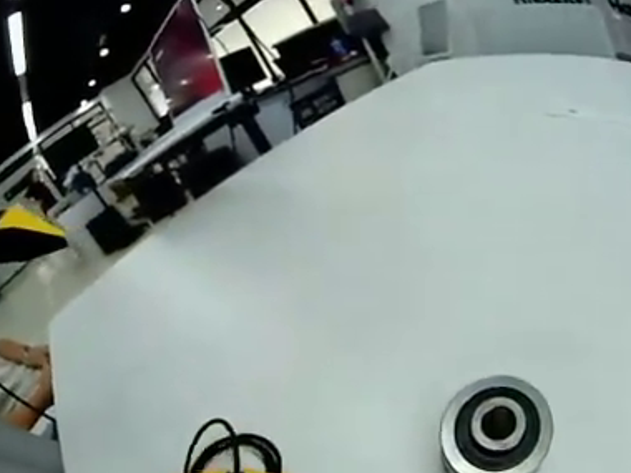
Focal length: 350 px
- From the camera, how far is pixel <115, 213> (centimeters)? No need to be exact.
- 327 centimeters
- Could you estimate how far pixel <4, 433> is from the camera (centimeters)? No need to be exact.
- 15 centimeters
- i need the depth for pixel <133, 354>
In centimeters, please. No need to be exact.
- 24 centimeters
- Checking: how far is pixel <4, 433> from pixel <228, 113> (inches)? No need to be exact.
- 23 inches
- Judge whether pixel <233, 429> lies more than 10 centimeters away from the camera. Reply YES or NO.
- YES
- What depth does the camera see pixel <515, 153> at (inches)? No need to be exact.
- 12 inches
